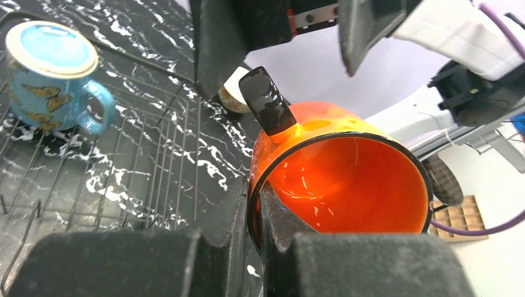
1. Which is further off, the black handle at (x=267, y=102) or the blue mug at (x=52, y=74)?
blue mug
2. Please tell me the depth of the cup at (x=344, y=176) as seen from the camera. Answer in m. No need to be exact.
0.17
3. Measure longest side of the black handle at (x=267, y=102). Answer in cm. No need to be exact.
3
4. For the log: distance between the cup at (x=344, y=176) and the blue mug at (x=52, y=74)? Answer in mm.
315
